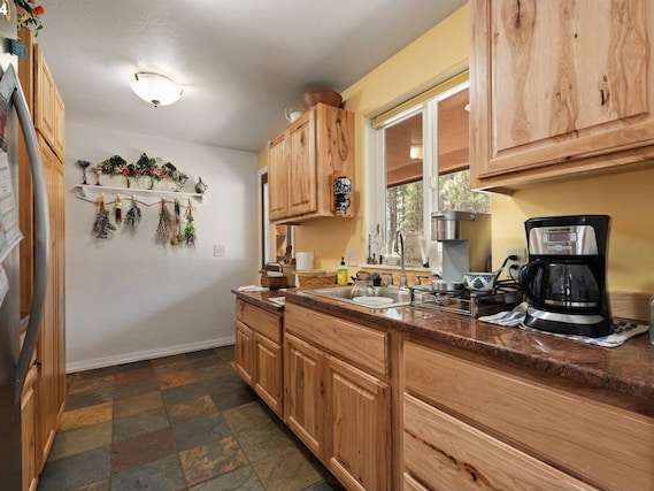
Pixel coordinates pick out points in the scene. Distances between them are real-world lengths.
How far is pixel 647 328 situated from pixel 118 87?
10.5 feet

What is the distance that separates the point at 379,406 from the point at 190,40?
7.05ft

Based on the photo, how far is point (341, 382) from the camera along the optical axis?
1370 millimetres

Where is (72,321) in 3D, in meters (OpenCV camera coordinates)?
(-2.43, 0.73, 2.95)

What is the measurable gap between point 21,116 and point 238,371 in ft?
7.47

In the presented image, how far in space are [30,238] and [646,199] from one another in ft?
7.58

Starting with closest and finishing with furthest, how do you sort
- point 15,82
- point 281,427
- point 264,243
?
1. point 15,82
2. point 281,427
3. point 264,243

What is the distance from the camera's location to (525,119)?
3.34ft

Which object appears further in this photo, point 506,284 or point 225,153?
point 225,153

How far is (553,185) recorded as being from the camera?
122cm

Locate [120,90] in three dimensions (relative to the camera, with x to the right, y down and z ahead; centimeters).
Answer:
(-158, -118, 236)

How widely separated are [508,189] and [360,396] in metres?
1.03

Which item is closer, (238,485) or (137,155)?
(238,485)

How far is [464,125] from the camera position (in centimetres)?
171

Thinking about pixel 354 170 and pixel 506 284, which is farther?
pixel 354 170

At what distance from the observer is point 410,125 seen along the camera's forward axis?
2056 mm

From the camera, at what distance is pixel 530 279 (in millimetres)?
981

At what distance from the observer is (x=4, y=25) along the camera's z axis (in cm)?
68

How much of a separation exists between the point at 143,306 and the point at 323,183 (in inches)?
96.7

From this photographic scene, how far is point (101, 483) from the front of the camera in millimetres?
1525

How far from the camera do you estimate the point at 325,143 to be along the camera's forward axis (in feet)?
7.12

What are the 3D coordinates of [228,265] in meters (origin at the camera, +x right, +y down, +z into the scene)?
(-1.20, 0.24, 3.77)

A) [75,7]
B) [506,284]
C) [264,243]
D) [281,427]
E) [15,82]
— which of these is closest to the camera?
[15,82]
